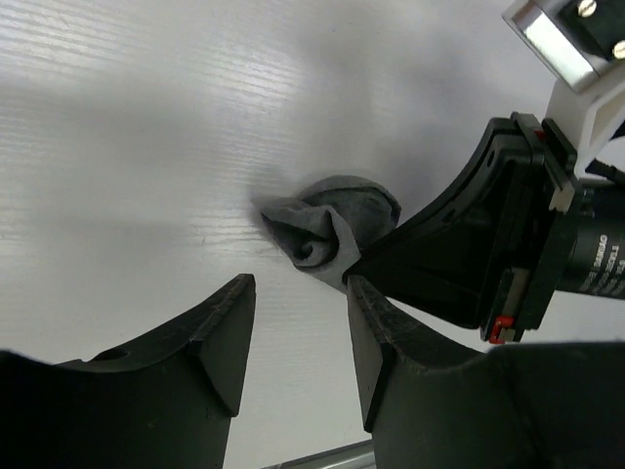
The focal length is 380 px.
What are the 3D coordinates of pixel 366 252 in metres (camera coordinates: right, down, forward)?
(0.031, 0.007, 0.228)

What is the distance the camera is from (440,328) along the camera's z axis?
33.8 cm

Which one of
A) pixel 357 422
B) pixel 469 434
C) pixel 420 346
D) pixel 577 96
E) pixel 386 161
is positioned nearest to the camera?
pixel 469 434

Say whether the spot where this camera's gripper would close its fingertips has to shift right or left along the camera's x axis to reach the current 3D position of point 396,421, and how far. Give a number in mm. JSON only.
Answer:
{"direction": "right", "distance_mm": 21}

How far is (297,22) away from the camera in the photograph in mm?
195

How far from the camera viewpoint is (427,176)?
0.891ft

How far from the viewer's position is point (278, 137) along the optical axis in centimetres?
21.0

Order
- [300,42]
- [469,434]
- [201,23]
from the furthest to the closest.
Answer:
[300,42] > [201,23] > [469,434]

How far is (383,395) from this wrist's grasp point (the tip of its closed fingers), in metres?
0.070

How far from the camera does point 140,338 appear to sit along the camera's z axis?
8.6 centimetres

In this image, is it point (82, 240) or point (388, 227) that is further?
point (388, 227)

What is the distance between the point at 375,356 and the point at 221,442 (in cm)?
5.0

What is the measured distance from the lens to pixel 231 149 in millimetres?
201

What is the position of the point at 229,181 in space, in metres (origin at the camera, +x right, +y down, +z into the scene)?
(-0.046, -0.032, 0.206)

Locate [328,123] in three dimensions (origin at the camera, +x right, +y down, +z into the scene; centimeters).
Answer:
(0.8, -6.8, 22.2)

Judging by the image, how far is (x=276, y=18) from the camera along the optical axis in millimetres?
189

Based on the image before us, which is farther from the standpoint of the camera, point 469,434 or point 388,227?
point 388,227

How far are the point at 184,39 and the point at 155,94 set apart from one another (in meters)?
0.028

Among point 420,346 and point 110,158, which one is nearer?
point 420,346

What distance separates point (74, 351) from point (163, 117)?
128 mm

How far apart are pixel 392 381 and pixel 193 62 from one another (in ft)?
0.552

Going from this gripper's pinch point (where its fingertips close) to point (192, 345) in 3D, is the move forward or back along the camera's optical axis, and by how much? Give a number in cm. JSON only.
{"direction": "back", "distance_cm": 6.8}

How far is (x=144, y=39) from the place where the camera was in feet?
0.546

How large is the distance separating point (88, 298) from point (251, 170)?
0.106 meters

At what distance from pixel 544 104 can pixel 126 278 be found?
0.331 m

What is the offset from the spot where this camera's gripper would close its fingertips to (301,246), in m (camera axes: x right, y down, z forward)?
(-0.002, -0.012, 0.077)

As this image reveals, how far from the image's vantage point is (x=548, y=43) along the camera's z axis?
0.468 feet
